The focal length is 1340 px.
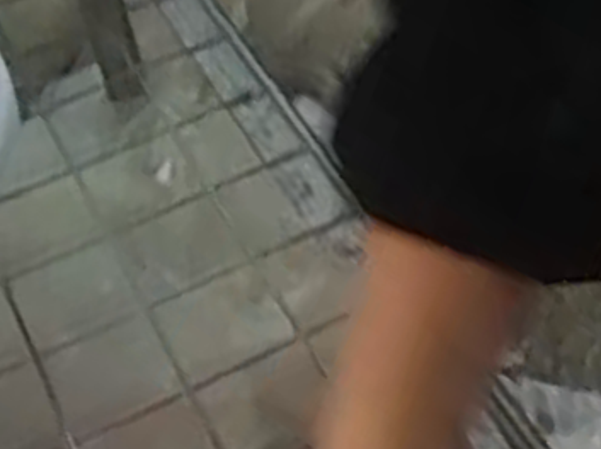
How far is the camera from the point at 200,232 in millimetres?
1040

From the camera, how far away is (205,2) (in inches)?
36.16

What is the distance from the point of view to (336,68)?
1.45 metres

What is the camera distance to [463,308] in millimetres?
429

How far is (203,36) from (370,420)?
0.54m

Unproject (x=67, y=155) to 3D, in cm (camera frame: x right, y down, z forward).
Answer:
(-15.0, -4.4, 88.3)

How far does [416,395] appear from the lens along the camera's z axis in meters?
0.41

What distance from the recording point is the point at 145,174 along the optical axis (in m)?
1.10

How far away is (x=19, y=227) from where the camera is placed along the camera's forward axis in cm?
82.3

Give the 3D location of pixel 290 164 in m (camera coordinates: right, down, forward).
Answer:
(-0.006, -0.035, 0.796)

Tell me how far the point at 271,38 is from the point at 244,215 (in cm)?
45.8

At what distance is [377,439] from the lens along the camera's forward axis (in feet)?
1.33

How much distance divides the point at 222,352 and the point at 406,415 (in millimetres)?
507

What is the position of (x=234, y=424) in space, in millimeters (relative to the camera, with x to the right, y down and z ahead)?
(-47, 141, 945)

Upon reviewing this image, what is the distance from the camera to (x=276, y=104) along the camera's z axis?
84.0 centimetres
